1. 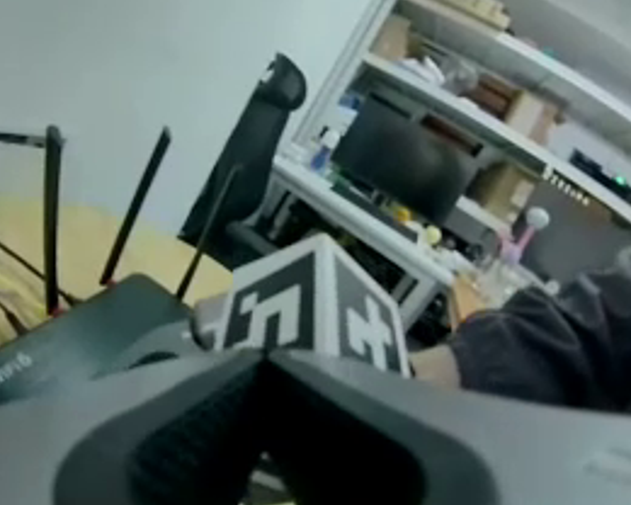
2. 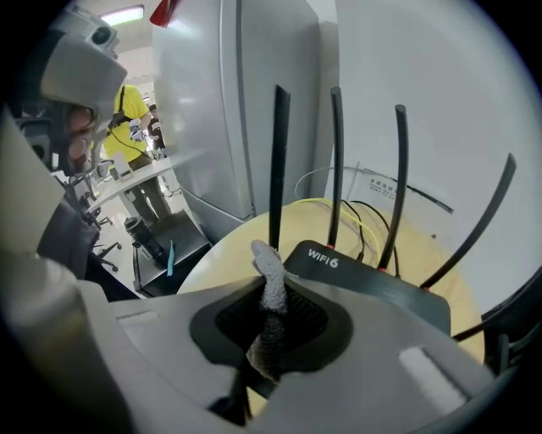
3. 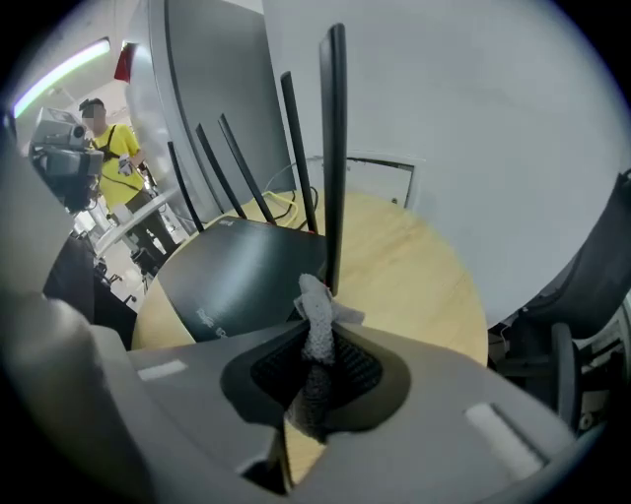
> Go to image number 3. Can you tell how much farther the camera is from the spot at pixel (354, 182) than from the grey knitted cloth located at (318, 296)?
0.27 m
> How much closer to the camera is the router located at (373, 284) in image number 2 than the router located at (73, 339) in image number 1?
0.16 m
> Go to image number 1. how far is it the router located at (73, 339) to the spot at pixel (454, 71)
2.51 m
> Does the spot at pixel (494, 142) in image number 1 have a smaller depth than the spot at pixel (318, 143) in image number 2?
no
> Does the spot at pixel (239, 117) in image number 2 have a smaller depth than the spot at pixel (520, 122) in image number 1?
yes
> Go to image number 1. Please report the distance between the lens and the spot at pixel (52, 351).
0.26 m
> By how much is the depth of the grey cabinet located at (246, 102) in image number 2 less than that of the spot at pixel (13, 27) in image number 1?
0.09 m
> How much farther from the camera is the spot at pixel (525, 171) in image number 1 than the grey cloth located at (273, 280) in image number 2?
1.78 m
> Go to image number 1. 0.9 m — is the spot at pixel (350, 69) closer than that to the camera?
no
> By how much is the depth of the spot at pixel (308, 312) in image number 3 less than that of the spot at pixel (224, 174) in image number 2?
0.17 m
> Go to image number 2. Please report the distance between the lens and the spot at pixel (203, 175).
0.34 m
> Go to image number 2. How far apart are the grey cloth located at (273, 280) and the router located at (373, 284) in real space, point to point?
0.13 m
